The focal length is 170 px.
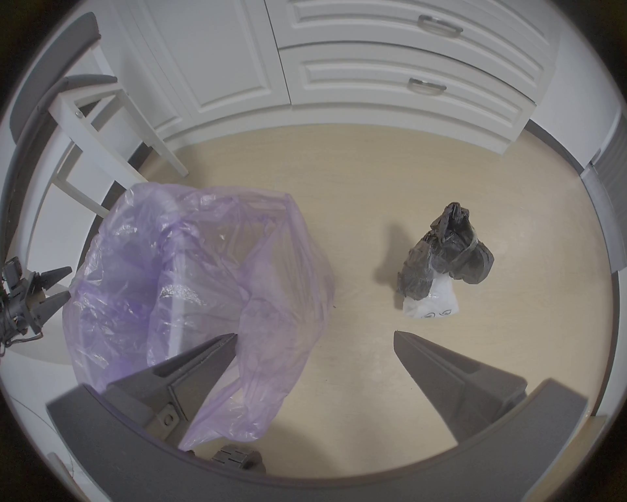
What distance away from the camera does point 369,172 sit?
1.284 feet

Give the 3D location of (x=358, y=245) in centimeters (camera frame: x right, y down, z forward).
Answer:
(8.8, -1.1, 32.7)

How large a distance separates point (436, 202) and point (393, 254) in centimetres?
18.3

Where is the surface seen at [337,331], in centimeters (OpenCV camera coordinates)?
(4.2, 13.8, 27.6)

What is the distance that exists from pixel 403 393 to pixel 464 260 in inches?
9.75

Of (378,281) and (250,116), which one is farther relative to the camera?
(250,116)

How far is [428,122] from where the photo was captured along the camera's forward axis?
0.40m

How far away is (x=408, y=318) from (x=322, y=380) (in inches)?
7.26

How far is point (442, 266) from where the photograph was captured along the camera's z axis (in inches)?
7.06

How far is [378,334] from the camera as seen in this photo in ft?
0.87

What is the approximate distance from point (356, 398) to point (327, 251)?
0.906 feet

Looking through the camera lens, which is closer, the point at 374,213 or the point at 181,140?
the point at 374,213

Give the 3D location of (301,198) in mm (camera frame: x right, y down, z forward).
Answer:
(-26, -123, 386)

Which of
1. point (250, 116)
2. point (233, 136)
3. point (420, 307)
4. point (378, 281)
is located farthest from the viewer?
point (233, 136)

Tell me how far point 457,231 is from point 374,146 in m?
0.39

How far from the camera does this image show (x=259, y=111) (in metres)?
0.46

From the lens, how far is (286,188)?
40.4 cm

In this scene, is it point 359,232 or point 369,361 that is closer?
point 369,361

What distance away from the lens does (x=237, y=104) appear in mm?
428

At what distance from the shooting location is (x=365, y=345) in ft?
0.85

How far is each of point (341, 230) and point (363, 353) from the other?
23.6cm

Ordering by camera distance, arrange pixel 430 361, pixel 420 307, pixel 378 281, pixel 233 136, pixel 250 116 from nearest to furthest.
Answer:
pixel 430 361 → pixel 420 307 → pixel 378 281 → pixel 250 116 → pixel 233 136

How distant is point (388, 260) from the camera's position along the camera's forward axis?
0.31m
